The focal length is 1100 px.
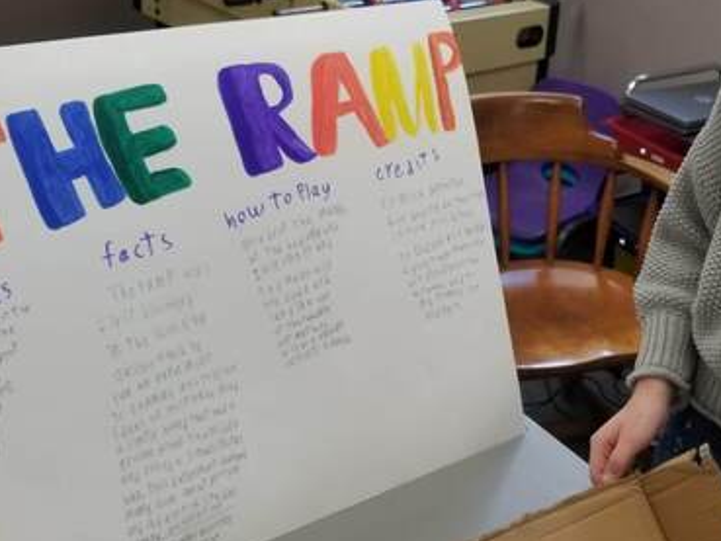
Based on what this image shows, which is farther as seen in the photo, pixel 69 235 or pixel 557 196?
pixel 557 196

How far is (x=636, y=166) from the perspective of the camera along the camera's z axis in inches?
79.2

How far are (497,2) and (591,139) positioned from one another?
0.72m

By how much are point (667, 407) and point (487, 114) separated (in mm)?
953

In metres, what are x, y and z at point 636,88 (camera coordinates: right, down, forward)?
(0.54, -0.36, 2.13)

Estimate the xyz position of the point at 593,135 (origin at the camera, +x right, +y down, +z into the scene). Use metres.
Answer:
(0.43, -0.25, 1.99)

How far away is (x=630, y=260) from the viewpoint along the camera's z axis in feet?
7.66

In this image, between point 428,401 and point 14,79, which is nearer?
point 14,79

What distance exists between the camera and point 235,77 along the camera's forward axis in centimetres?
96

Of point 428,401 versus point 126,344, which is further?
point 428,401

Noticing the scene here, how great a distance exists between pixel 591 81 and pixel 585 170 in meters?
0.49

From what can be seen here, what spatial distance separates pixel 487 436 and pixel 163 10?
1.99 m

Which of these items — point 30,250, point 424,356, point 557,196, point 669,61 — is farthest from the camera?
point 669,61

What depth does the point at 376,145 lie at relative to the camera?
1.05 metres

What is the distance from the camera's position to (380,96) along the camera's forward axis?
3.48 feet

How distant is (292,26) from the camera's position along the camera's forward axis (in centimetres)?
101

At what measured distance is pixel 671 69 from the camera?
8.48ft

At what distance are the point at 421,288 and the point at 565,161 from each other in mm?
1020

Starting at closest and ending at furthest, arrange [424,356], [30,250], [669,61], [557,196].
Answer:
[30,250], [424,356], [557,196], [669,61]

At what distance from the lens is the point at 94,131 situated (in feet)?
2.91

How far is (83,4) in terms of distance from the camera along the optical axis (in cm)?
350

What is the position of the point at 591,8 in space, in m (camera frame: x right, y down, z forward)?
(0.59, -0.67, 2.77)

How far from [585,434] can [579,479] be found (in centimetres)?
126
